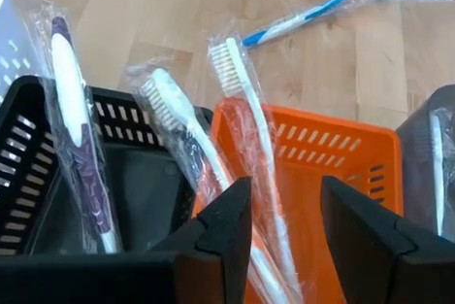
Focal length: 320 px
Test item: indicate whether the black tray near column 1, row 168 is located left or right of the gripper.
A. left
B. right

A

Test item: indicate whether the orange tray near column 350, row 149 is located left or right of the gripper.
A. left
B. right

B

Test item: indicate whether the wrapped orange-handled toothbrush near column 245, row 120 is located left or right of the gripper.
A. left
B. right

A

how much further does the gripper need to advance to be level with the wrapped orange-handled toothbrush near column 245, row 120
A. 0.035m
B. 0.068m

B

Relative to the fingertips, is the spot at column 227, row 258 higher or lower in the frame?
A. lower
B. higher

A

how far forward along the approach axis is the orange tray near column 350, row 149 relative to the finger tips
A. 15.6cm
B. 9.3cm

B

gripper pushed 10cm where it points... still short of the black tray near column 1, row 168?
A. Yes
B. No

B

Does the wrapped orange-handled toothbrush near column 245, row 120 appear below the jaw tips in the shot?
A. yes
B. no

B

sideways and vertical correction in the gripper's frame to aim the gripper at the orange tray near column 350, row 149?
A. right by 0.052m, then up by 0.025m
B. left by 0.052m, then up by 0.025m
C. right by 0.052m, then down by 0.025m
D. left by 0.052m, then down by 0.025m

C

